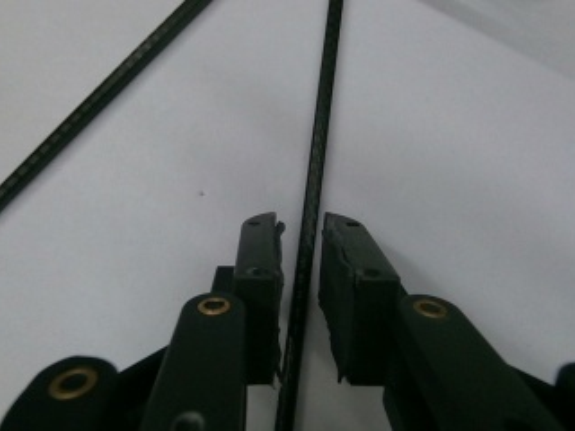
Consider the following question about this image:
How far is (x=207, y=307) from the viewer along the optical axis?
6.9 cm

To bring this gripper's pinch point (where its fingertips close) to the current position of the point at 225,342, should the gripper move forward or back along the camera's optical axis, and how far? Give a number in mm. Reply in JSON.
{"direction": "back", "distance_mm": 54}

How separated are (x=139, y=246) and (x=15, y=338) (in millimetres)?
44

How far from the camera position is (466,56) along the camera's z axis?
152 millimetres

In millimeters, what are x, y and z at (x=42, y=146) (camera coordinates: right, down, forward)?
(-86, -24, 130)

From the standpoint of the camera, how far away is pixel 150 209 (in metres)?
0.125

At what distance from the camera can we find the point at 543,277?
0.126 meters

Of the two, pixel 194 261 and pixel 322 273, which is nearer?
pixel 322 273

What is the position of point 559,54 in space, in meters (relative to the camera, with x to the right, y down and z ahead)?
(0.102, -0.061, 0.154)

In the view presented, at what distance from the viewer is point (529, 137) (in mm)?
142

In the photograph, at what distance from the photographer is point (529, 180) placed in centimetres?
13.7

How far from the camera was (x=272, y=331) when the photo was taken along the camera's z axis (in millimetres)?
72

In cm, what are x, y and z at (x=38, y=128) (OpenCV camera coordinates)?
(-8.9, -3.1, 13.2)

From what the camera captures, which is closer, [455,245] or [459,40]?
[455,245]

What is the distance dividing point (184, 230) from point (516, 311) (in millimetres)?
105

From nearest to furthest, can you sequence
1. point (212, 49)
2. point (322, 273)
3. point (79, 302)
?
point (322, 273)
point (79, 302)
point (212, 49)

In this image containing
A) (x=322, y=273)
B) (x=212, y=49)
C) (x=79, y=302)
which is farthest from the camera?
(x=212, y=49)

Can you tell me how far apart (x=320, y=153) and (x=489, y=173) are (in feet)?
0.188

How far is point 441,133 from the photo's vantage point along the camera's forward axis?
14.1cm

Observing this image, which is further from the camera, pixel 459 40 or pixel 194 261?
pixel 459 40

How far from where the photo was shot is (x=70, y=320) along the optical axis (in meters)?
0.112

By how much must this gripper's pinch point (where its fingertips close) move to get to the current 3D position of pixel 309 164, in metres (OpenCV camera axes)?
(0.007, -0.024, 0.021)

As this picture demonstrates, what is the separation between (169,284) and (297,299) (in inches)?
1.54

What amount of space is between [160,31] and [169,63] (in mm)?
16

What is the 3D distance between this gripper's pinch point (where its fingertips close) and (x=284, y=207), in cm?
1.7

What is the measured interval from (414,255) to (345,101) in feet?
0.196

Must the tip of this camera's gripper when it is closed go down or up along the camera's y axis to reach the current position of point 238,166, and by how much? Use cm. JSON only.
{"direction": "up", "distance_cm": 2.3}
